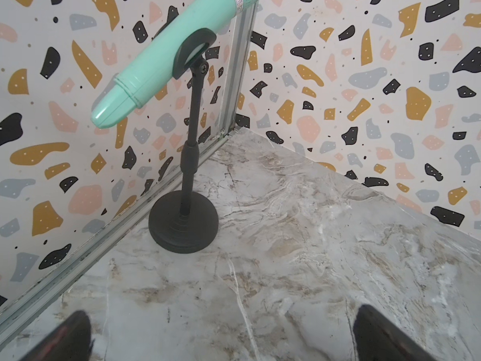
From the tips of the fingers, how far forward along the approach axis is the microphone stand located at x=184, y=223? Use mm.
Answer:
I'd say 275 millimeters.
By how much, and which way, is the microphone stand located at x=184, y=223 off to the side of the gripper? Use mm.
Answer:
About 59 millimeters to the left, I think.
